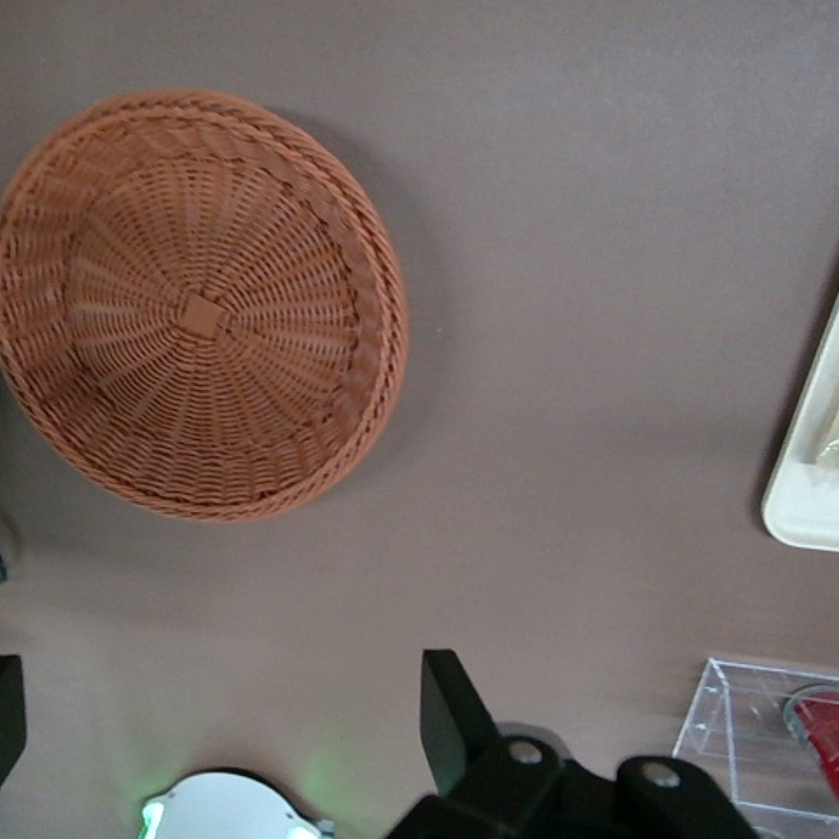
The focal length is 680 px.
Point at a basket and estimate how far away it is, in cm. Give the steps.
Location: (198, 298)
Opposite edges: (196, 91), (196, 518)
Span in pixels = 518 - 91 = 427 px
Real span: about 28.9 cm
Distance from the camera = focal length * real span / span in pixels = 680 * 28.9 / 427 = 46.0 cm
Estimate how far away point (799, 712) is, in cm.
55.6
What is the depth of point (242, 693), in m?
0.648
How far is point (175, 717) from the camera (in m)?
0.673
